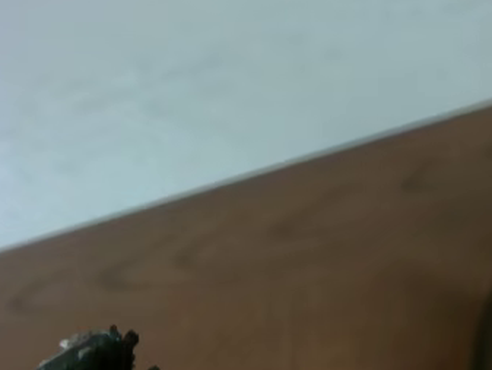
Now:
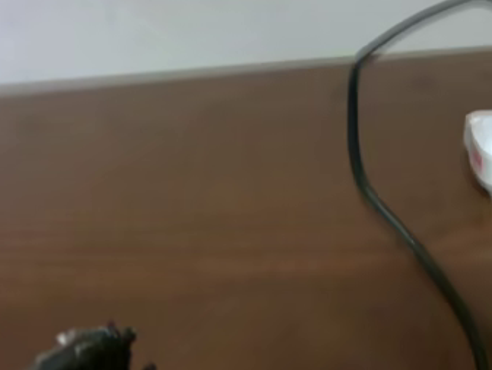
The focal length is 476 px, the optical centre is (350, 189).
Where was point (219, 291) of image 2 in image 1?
out of view
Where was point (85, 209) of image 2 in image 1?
out of view
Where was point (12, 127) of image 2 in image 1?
[102, 297]
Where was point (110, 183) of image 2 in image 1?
out of view
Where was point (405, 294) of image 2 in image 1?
out of view
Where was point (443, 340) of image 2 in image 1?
out of view
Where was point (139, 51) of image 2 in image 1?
[202, 178]
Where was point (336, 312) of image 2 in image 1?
out of view
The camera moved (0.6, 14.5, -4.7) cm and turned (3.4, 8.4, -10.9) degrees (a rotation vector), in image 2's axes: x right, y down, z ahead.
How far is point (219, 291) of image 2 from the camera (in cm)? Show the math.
In image 1: out of view, so can't triangulate
Depth ≈ 29.3 cm
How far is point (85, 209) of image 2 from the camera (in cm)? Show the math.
In image 1: out of view, so can't triangulate
Depth ≈ 36.6 cm
